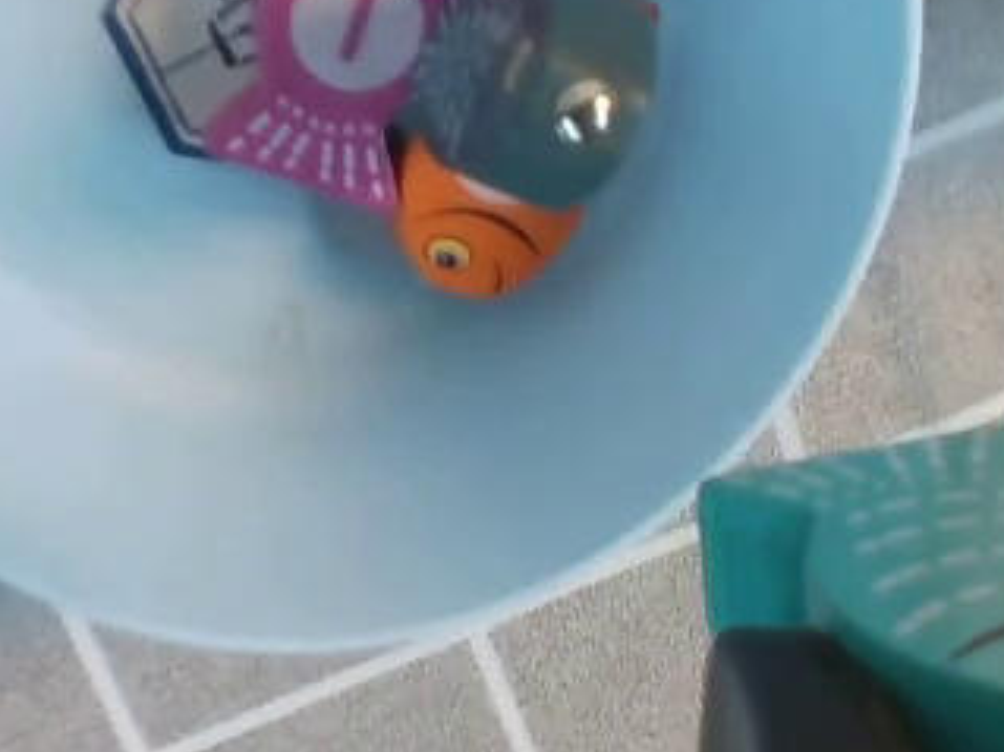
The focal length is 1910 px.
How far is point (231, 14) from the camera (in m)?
0.219
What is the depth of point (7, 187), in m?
0.219
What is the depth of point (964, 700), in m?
0.101
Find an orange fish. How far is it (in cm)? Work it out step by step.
Pixel: (476, 243)
Endpoints: (400, 203), (546, 263)
Size in pixels = sqrt((546 - 400)^2 + (263 - 203)^2) = 158 px
True size ≈ 1.8 cm
Distance = focal length * true size / size in pixels = 1910 * 1.8 / 158 = 21.8 cm
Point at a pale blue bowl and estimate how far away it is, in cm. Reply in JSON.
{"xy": [162, 385], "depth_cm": 22.5}
